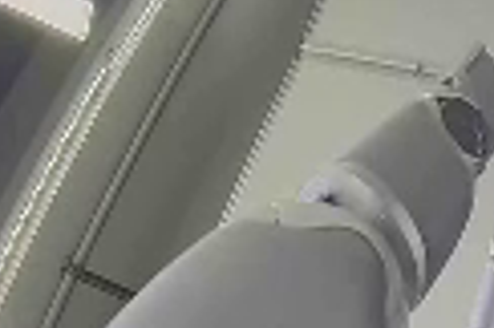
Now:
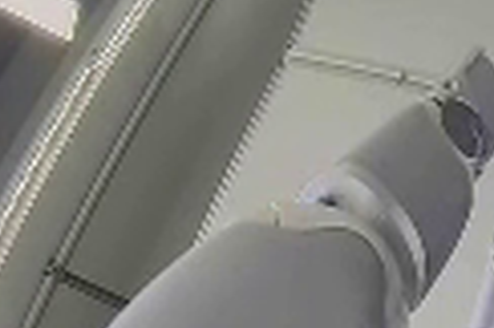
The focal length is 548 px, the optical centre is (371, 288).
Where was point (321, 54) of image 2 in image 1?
[336, 48]
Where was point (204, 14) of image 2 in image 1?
[219, 10]
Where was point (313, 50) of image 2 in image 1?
[328, 44]
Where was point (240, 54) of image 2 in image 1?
[256, 50]
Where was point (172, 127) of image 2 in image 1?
[188, 124]
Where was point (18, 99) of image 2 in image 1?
[35, 98]
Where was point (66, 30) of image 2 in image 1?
[81, 30]
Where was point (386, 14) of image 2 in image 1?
[402, 5]
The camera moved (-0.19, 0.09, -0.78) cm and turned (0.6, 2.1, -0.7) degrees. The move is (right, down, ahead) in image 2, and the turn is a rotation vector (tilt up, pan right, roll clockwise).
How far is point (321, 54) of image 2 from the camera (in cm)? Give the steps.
Same point in image 1: (336, 48)
Lens distortion: too large to triangulate
Depth by eye ≈ 133.8 cm
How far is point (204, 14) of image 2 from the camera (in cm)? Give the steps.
Same point in image 1: (219, 10)
Lens distortion: too large to triangulate
Depth by eye ≈ 172.0 cm
